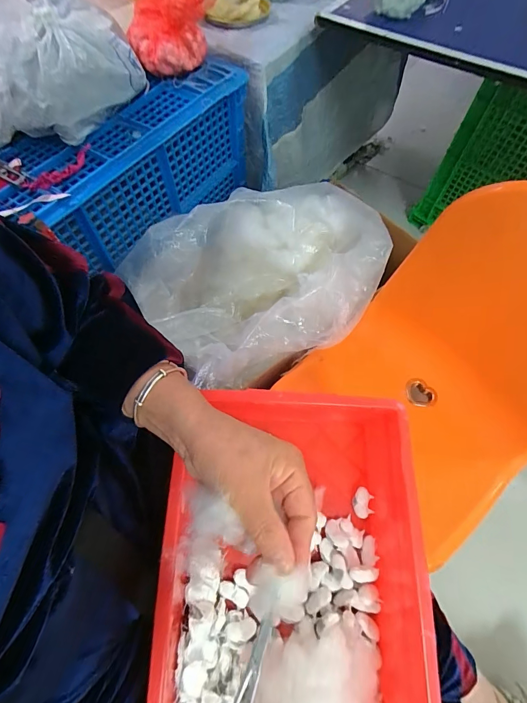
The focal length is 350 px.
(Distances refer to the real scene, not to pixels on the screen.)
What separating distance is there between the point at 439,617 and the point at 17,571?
0.536 m

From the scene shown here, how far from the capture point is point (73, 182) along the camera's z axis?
481 mm

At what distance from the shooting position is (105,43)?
1.480 feet

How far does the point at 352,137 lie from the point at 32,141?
1106mm

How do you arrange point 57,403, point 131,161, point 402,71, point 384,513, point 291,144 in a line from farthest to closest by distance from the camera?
point 402,71
point 291,144
point 131,161
point 384,513
point 57,403

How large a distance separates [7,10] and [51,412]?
19.55 inches

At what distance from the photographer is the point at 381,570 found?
1.372 feet

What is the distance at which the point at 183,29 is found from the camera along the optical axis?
530 mm

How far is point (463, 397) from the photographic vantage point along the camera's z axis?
574 millimetres

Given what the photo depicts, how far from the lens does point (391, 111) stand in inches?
57.86

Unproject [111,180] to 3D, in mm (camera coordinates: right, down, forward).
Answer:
(-218, -245, 487)

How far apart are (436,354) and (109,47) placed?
655 mm

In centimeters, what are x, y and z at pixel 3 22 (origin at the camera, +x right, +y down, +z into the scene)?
(-31.8, -40.1, 40.1)

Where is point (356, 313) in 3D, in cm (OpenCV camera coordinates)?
(15.1, -6.3, 58.8)

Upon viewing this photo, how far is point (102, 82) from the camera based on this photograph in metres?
0.454

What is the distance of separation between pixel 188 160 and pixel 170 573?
0.610m

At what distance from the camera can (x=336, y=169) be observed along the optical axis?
1.225 metres

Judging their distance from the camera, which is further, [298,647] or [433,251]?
[433,251]

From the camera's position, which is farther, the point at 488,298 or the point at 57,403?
the point at 488,298

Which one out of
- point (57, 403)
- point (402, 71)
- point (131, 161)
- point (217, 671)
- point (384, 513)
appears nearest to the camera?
point (57, 403)

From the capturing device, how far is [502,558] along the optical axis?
785 millimetres

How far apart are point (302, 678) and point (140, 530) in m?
0.205
